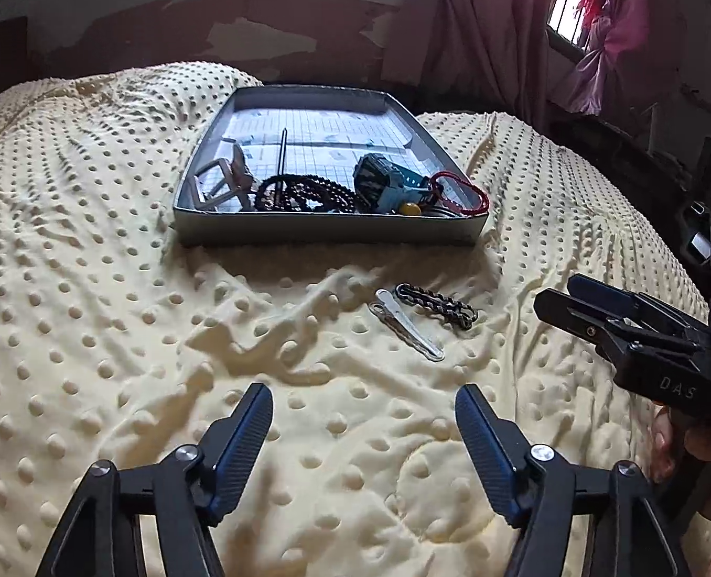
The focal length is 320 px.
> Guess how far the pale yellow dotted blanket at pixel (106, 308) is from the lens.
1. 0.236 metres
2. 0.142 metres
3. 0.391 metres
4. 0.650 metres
2. 0.142 metres
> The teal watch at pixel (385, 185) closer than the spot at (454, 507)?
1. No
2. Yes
1. No
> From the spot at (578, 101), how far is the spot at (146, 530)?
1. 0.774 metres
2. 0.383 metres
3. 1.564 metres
3. 1.564 metres
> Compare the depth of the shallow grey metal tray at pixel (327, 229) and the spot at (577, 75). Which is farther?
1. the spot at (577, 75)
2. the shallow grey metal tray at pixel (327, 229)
1. the spot at (577, 75)
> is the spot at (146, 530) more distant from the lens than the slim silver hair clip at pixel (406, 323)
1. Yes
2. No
2. No
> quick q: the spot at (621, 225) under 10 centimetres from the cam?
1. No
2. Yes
1. No
